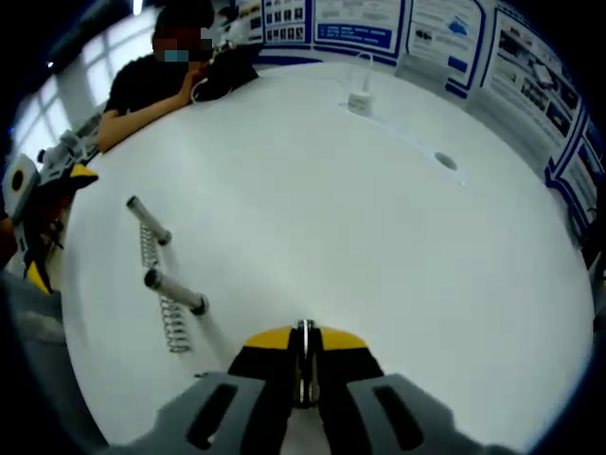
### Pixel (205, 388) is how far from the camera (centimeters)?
4.7

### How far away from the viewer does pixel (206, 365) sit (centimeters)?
10.3

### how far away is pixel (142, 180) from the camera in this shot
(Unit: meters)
0.206

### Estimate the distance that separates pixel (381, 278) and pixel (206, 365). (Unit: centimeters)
14.2

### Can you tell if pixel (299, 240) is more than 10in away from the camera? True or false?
False

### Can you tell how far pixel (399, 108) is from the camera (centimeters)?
33.5

